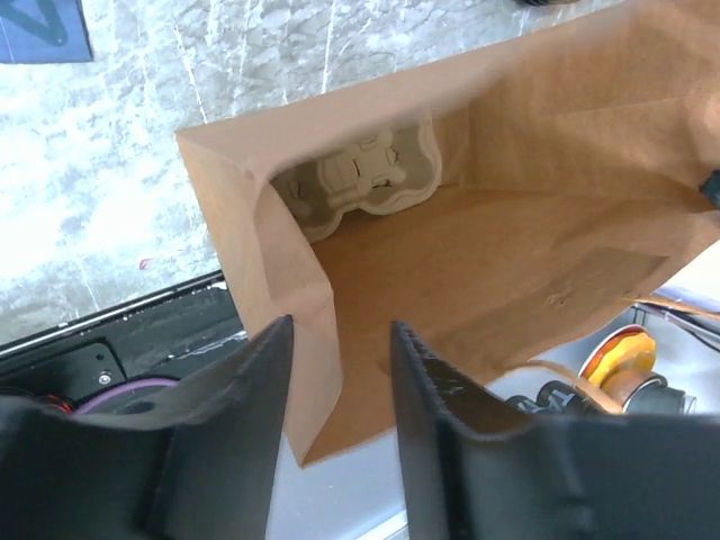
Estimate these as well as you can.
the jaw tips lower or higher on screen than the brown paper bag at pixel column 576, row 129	lower
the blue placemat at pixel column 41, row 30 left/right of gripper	left
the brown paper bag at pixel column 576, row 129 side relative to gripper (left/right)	right
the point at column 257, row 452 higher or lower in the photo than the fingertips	lower
